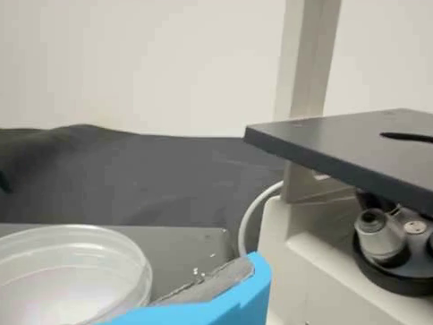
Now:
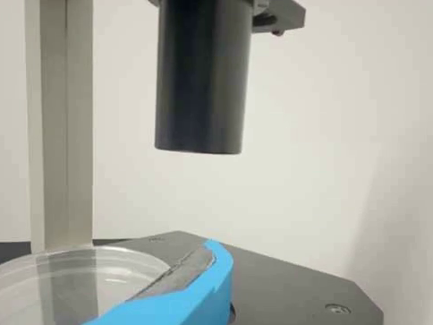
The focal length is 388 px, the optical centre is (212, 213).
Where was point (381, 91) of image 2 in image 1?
out of view
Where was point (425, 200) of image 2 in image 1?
out of view
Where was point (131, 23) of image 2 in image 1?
out of view
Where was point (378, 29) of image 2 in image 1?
out of view
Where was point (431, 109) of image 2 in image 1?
out of view
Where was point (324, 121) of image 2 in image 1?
out of view
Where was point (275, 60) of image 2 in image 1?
out of view
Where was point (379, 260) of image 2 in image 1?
out of view
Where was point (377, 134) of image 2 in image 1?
out of view
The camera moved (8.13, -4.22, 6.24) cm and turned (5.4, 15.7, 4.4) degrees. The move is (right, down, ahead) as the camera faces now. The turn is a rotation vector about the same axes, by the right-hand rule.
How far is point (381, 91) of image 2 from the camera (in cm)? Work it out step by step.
Match in image 1: out of view, so can't triangulate
Depth ≈ 53.2 cm
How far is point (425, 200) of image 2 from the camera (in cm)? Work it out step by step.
Match in image 1: out of view, so can't triangulate
Depth ≈ 55.3 cm
